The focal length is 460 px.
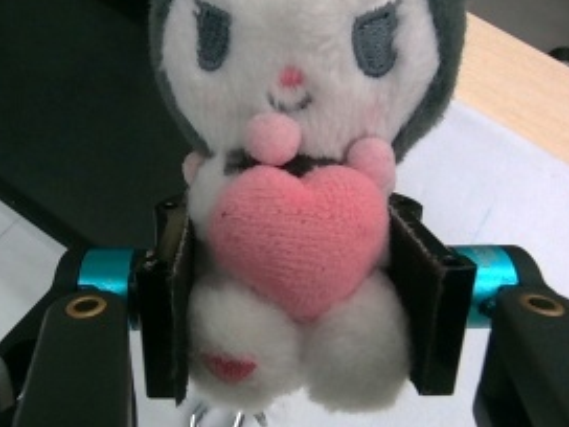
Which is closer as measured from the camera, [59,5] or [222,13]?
[222,13]

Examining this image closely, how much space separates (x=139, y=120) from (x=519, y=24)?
1.190 metres

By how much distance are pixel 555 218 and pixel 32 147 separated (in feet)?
0.935

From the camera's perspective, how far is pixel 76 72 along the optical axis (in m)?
0.253

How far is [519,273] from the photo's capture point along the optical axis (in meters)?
0.083

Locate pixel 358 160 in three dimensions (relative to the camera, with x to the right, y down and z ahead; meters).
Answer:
(0.014, -0.010, 0.089)

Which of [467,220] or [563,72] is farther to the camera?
[563,72]

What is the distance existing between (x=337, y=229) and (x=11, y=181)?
21.6 cm

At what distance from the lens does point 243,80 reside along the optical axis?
0.277 feet

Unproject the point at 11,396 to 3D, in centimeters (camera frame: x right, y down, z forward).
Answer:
(-4.0, 2.7, 6.3)

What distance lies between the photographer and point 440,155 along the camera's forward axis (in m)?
0.263

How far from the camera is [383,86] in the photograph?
0.283 feet

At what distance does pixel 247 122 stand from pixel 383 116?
0.026 meters

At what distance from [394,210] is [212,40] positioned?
0.050 metres

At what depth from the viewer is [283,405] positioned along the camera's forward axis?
210 millimetres

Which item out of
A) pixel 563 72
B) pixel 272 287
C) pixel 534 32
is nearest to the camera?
pixel 272 287

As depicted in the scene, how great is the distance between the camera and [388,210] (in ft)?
0.316

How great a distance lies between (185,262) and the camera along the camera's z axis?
81mm

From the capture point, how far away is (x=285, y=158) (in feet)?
0.280

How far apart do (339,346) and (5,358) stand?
0.054 metres

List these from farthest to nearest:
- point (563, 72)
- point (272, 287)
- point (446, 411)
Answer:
point (563, 72)
point (446, 411)
point (272, 287)

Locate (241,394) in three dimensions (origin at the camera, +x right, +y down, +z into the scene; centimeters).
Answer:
(-0.8, 3.4, 8.4)
